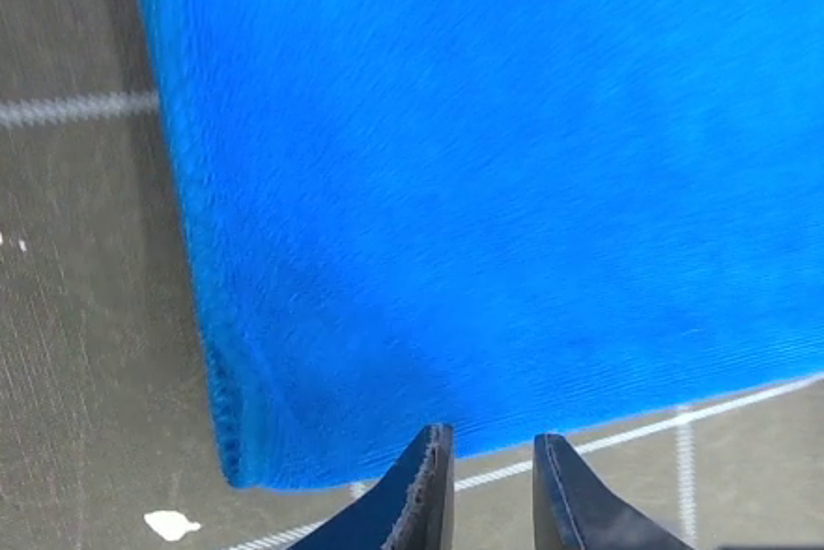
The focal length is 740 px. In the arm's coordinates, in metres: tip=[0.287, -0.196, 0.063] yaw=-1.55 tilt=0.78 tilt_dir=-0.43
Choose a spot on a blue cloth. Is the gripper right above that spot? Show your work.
Blue cloth: at (529, 167)
Spot straight below the gripper: (429, 402)
Offset right in the image ≈ 0.026 m
Offset up in the image ≈ 0.057 m
Image right, in the arm's axes = (cos(yaw), sin(yaw)) = (cos(-1.55), sin(-1.55)) = (0.021, -1.000)
Image up, in the arm's axes = (-sin(yaw), cos(yaw)) = (1.000, 0.021)
Move = offset right × image right + offset up × image up = 0.026 × (0.021, -1.000) + 0.057 × (1.000, 0.021) = (0.058, -0.025) m
New position = tip + move = (0.287, -0.196) + (0.058, -0.025) = (0.345, -0.221) m
Length of the move = √(0.058² + (-0.025)²) = 0.063 m
Lined up (within 0.02 m)? 0.063 ≥ 0.02, so no
